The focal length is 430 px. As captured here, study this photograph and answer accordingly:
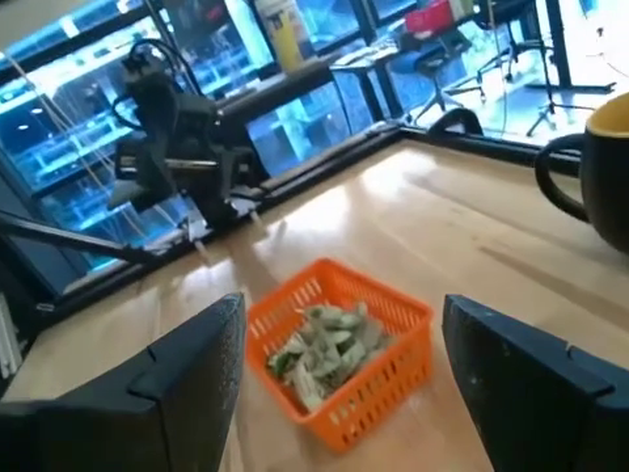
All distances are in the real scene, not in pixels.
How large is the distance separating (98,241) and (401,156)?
522 mm

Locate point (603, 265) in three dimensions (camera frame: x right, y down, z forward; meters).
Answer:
(0.221, 0.023, 0.325)

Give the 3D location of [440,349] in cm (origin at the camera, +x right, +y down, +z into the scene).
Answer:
(9.5, 8.5, 31.9)

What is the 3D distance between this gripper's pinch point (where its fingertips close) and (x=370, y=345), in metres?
0.225

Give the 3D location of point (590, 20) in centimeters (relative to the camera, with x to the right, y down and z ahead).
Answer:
(190.7, -149.2, 294.0)

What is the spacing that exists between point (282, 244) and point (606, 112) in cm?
41.4

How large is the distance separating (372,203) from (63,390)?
462 millimetres

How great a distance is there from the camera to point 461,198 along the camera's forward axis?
505 millimetres

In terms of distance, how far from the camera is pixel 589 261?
33.4 centimetres

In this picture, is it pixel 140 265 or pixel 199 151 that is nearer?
pixel 199 151

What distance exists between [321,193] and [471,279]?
1.281 feet

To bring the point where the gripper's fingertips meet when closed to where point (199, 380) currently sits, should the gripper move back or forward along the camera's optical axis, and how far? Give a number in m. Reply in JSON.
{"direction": "back", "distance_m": 0.037}

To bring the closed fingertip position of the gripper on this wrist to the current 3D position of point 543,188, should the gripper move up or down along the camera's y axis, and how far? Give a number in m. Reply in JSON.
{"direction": "up", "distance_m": 0.059}

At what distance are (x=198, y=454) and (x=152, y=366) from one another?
0.062ft

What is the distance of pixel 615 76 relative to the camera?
2709 mm

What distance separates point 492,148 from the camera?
564 millimetres

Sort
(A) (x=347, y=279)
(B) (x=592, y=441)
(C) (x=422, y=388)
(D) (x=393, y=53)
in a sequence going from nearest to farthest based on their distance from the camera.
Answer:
(B) (x=592, y=441), (C) (x=422, y=388), (A) (x=347, y=279), (D) (x=393, y=53)

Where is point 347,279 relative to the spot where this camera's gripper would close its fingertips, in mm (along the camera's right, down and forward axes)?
(20, 18, 251)

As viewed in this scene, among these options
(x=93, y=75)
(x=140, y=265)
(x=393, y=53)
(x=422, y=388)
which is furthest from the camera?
(x=93, y=75)

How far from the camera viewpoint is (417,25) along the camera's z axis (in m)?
2.336

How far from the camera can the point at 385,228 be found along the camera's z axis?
1.711ft

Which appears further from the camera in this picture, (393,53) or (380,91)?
(380,91)

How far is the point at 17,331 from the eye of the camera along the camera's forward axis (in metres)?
0.633

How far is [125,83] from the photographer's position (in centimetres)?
56.2

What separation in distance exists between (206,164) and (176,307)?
0.202 metres

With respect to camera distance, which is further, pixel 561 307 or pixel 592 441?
pixel 561 307

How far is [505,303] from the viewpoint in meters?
0.333
